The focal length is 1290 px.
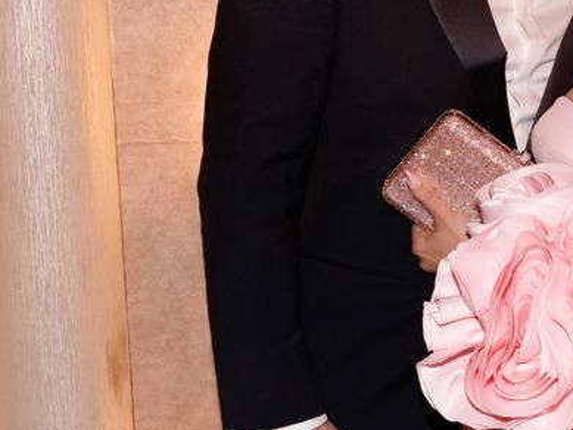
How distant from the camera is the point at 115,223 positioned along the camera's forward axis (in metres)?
2.90

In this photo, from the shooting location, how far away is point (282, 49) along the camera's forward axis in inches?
81.5

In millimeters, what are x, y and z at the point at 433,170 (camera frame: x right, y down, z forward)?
(218, -67, 1925)

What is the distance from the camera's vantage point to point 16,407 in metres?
2.84

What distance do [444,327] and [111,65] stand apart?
147 cm

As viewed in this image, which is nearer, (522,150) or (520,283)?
(520,283)

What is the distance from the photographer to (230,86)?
6.88 ft

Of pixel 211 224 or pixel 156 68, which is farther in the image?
pixel 156 68

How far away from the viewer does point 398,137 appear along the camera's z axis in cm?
213

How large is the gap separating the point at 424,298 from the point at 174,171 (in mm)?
997

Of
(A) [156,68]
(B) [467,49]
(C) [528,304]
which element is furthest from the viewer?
(A) [156,68]

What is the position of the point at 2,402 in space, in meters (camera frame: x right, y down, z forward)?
(-0.57, 0.38, 2.85)

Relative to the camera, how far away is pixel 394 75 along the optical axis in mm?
2104

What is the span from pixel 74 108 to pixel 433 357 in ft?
4.22

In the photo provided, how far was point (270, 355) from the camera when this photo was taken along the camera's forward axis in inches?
82.9

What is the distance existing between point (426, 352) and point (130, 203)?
1.07m

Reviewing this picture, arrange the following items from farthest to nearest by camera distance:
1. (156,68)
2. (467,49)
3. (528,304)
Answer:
1. (156,68)
2. (467,49)
3. (528,304)

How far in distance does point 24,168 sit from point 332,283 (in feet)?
2.68

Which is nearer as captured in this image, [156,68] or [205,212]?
[205,212]

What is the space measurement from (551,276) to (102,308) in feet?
4.81

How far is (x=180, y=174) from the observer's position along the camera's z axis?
9.92ft

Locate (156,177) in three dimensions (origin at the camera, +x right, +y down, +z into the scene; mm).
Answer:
(-284, -87, 3030)

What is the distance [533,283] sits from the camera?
1.55 meters
